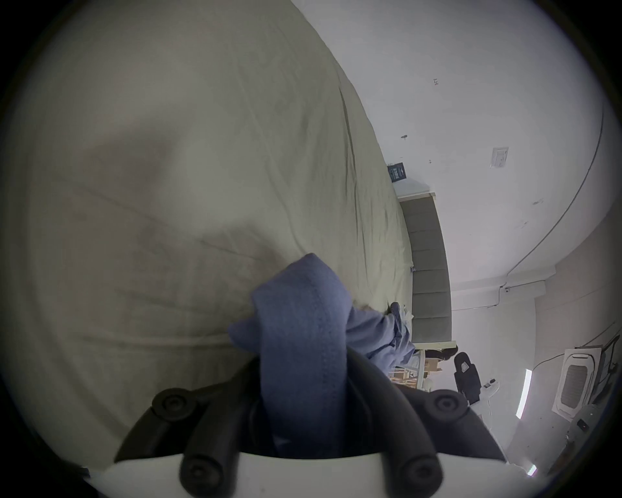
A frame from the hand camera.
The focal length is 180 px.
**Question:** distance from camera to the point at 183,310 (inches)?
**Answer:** around 3 inches

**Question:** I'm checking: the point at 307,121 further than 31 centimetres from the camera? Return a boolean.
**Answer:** false

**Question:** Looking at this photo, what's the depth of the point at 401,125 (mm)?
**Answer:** around 878 millimetres

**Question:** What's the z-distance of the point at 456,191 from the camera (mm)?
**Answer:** around 1251 millimetres

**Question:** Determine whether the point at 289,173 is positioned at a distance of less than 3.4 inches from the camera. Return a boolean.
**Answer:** false

